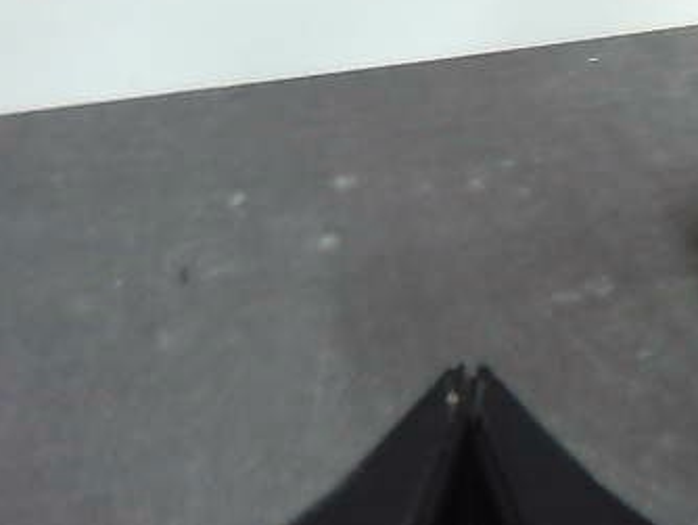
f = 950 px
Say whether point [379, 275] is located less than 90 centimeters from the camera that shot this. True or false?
True.
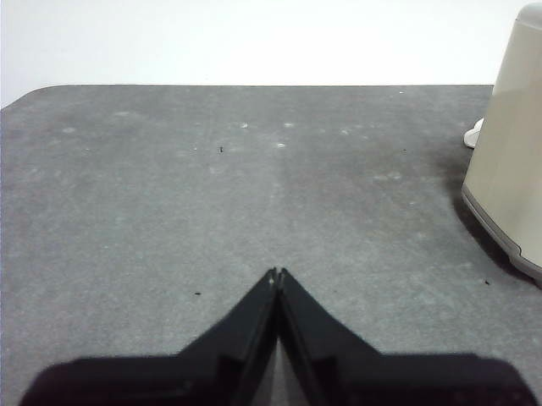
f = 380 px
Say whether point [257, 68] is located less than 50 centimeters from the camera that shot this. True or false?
False.
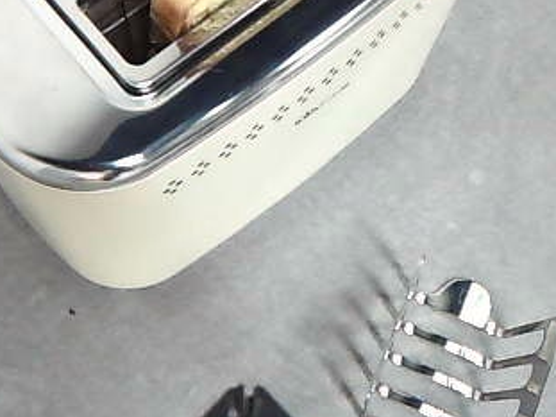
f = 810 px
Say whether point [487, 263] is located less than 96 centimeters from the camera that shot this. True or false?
True.
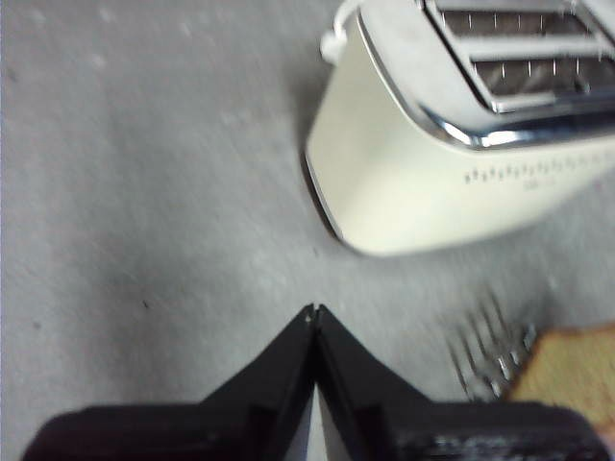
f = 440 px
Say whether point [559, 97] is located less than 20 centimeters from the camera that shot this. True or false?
False.
